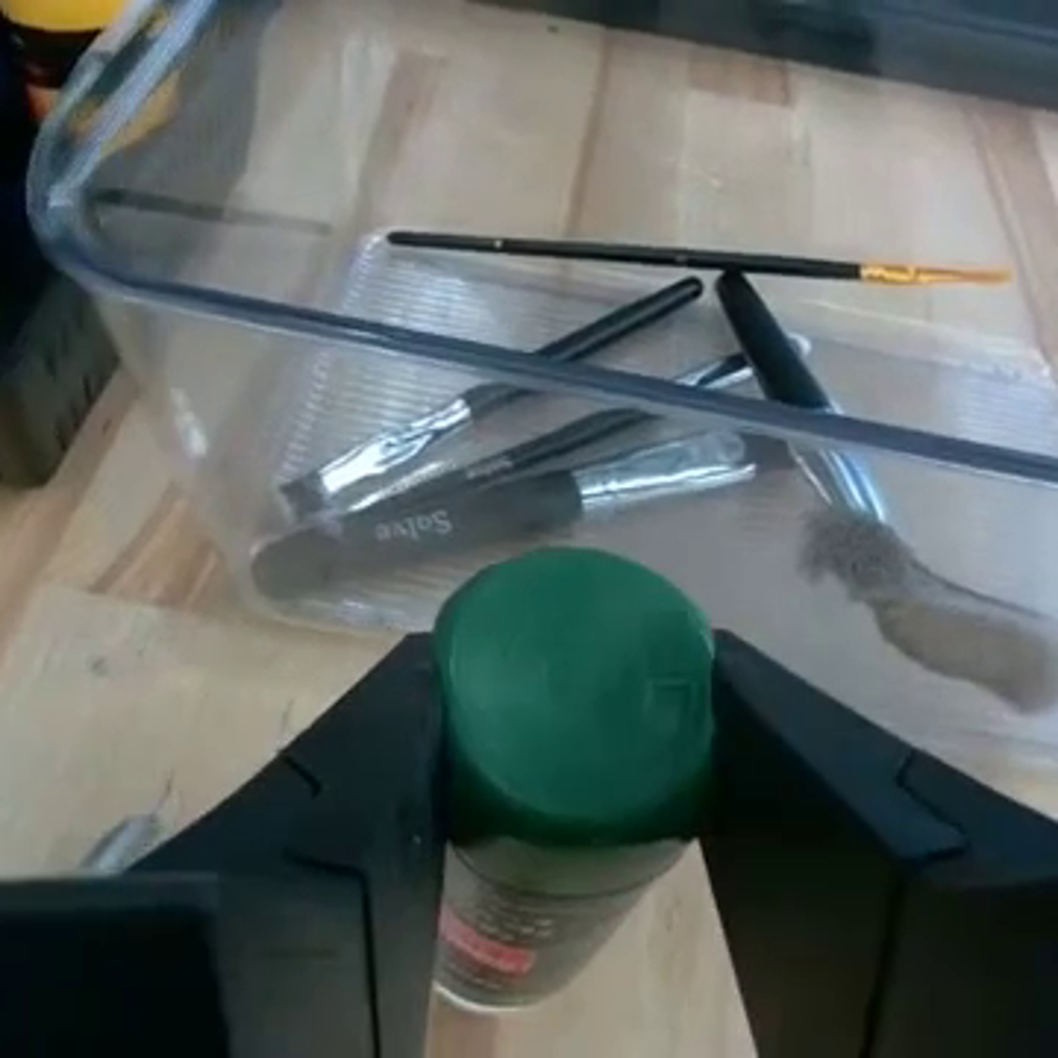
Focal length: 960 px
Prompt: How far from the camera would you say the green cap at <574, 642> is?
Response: around 94mm

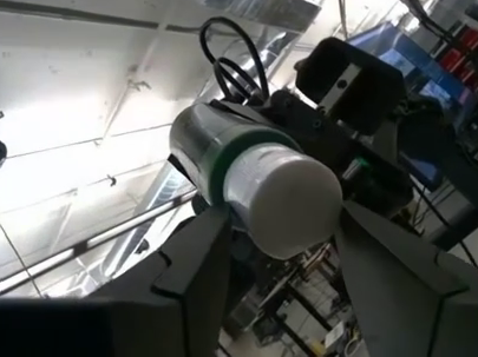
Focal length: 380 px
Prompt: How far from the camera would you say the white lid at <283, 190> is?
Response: around 99mm

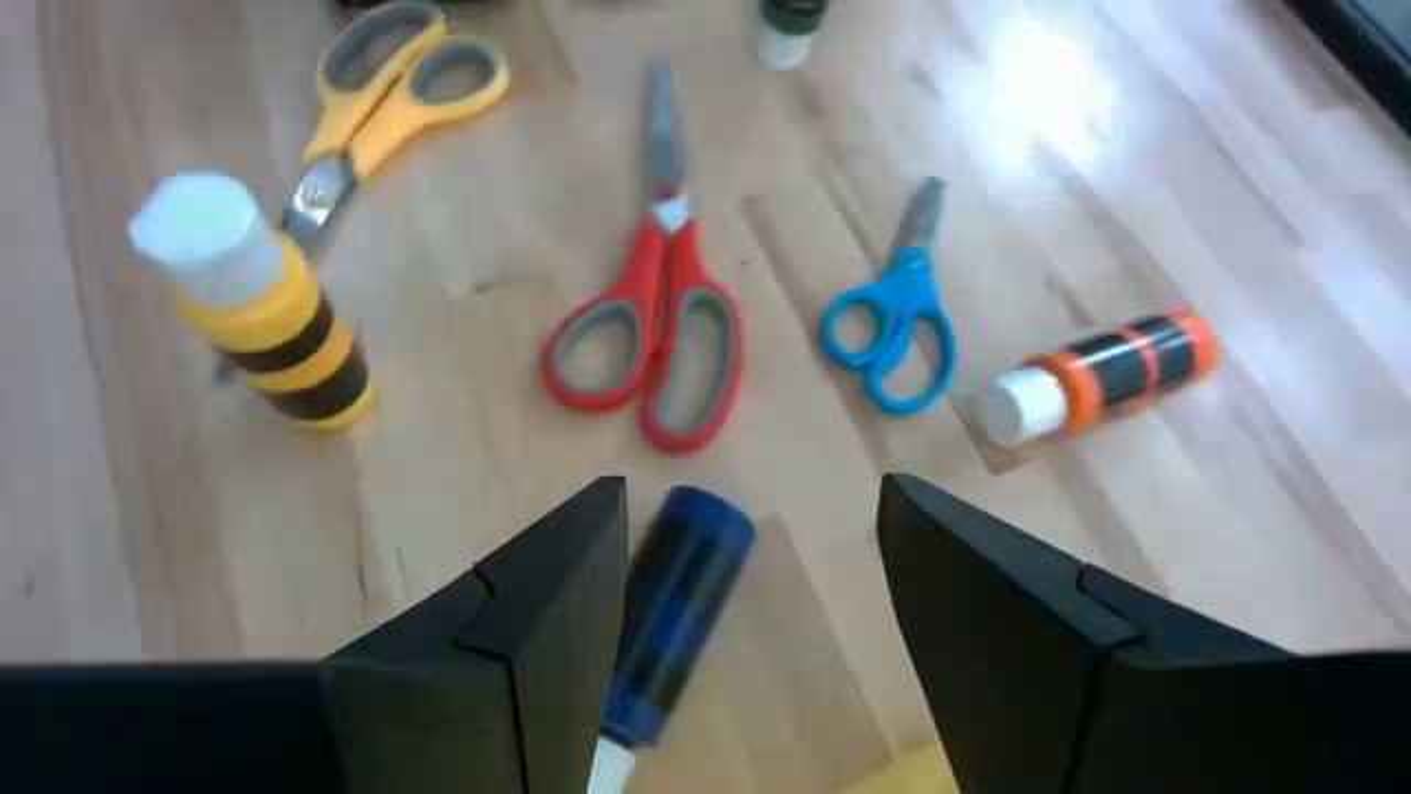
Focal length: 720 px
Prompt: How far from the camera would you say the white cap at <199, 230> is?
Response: around 167mm

